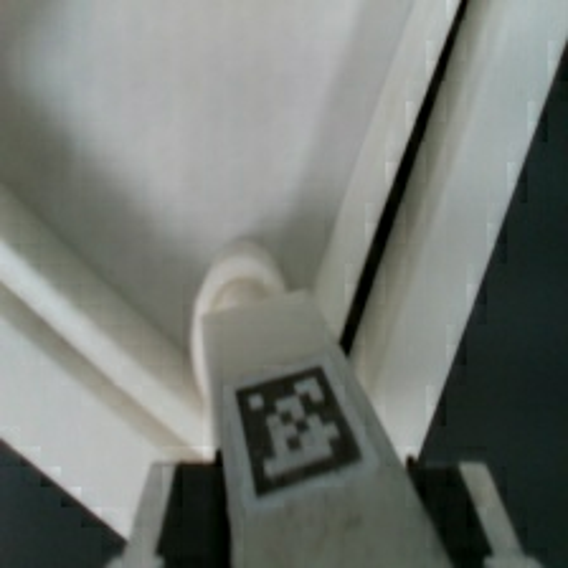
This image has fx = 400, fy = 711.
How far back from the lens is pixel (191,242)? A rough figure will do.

Approximately 145 millimetres.

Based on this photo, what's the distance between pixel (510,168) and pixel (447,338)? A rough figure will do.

Approximately 36 millimetres.

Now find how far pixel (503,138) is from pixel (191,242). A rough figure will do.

Approximately 106 millimetres.

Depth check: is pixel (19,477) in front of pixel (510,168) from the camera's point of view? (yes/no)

No.

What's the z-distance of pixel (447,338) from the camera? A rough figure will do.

Approximately 132 millimetres.

